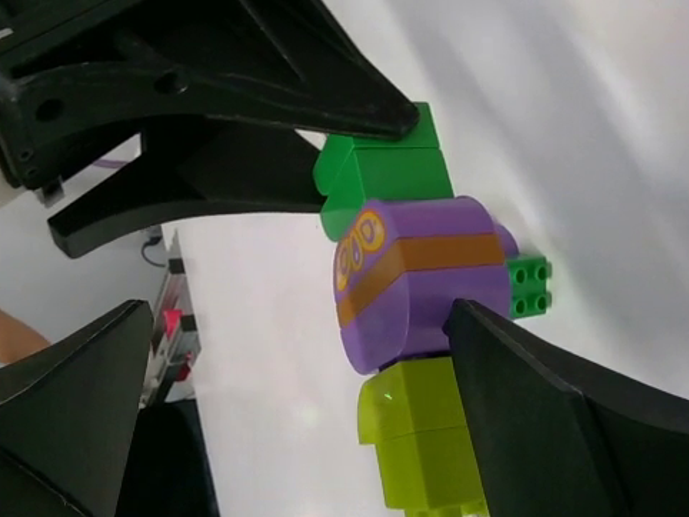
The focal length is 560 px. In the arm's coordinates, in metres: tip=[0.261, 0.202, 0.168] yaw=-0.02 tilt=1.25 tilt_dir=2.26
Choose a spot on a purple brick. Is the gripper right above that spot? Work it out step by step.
Purple brick: at (402, 324)
Going straight down, the gripper lands at: (379, 305)
Offset right in the image ≈ 0.012 m
Offset up in the image ≈ -0.003 m
Image right, in the arm's axes = (cos(yaw), sin(yaw)) = (cos(-0.02), sin(-0.02)) = (1.000, -0.020)
Image up, in the arm's axes = (-sin(yaw), cos(yaw)) = (0.020, 1.000)
Move = offset right × image right + offset up × image up = 0.012 × (1.000, -0.020) + (-0.003) × (0.020, 1.000) = (0.012, -0.003) m
Goal = tip + move = (0.261, 0.202) + (0.012, -0.003) = (0.273, 0.199) m
Length of the move = √(0.012² + (-0.003)²) = 0.012 m
Lined up (within 0.02 m)? 0.012 < 0.02, so yes
